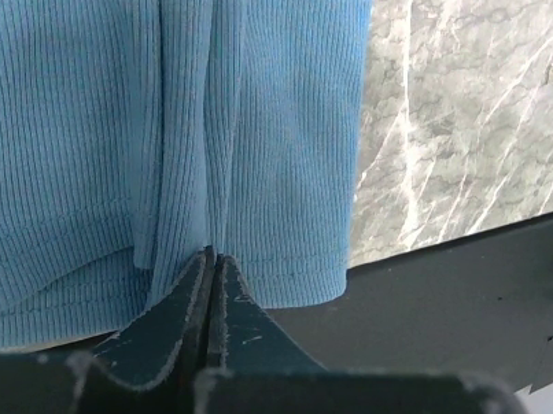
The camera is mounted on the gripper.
<question>Fingertips to the teal cloth at (80, 77): how far? Report lengths in cm. No need to be exact. Answer in JSON.</question>
<answer>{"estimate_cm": 6}</answer>
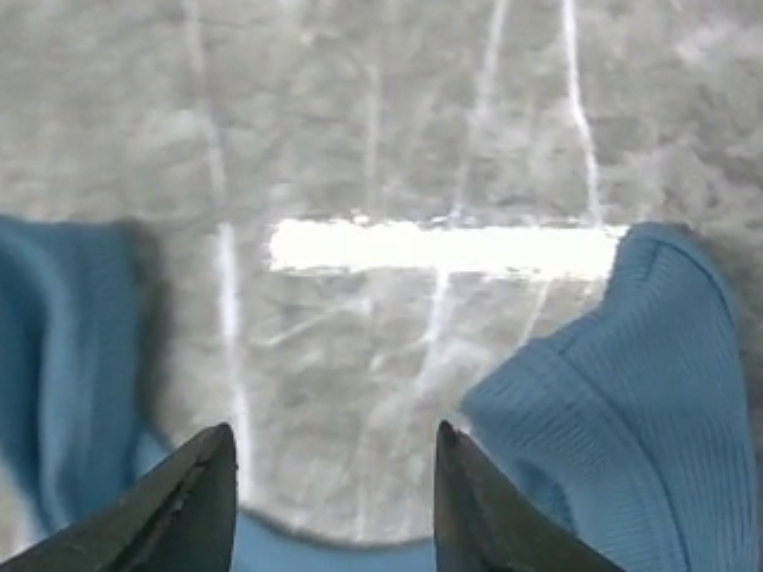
<question>Fingertips to the teal cloth at (613, 415): how far? Report lengths in cm. No need to be exact. Answer in JSON.</question>
<answer>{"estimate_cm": 6}</answer>
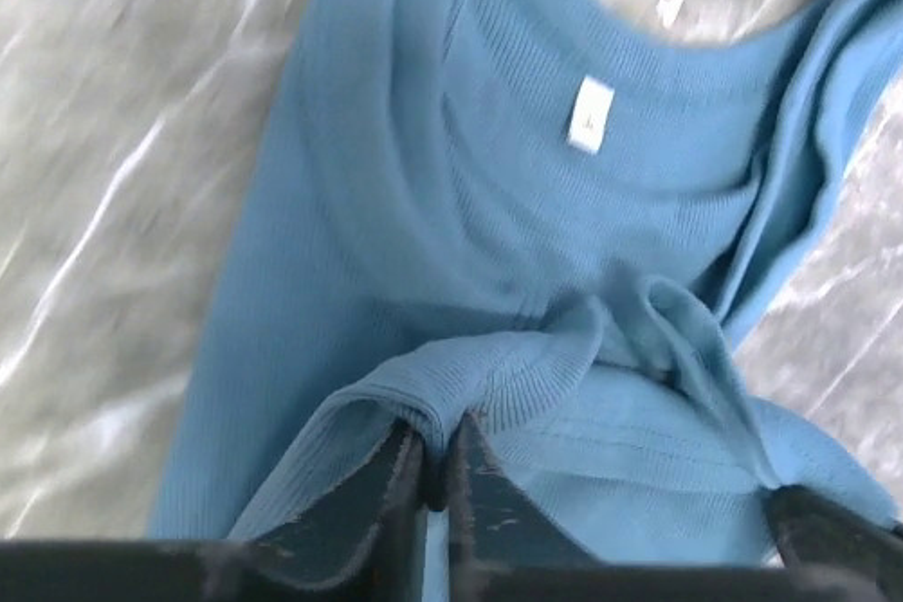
<question>Fingertips to the teal cloth at (438, 264): how far? Report lengths in cm. No need to be exact. Answer in JSON.</question>
<answer>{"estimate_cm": 5}</answer>
